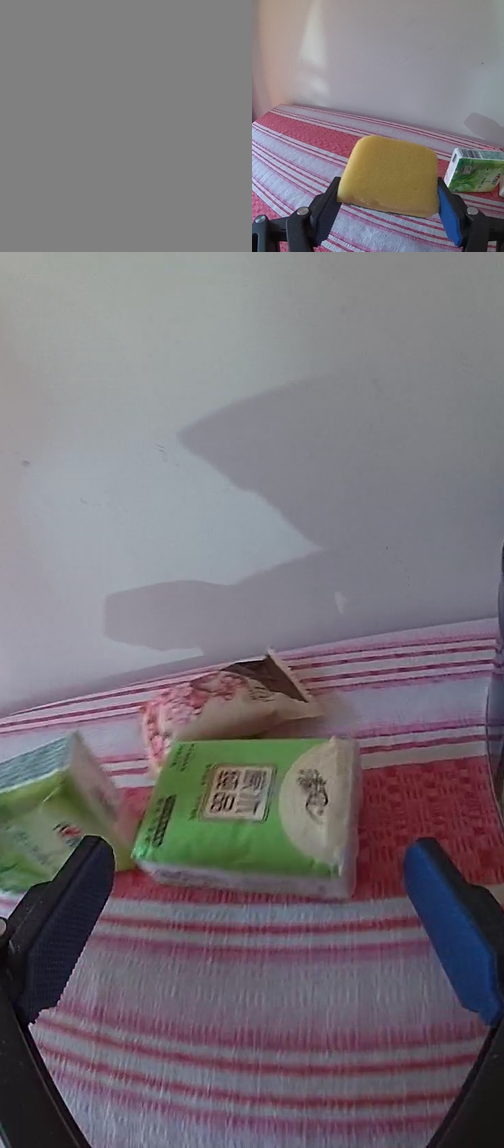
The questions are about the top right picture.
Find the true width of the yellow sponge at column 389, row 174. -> Side to side, the width of the yellow sponge at column 389, row 174 is about 62 millimetres.
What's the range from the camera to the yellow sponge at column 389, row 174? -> The yellow sponge at column 389, row 174 sits 98 millimetres from the camera.
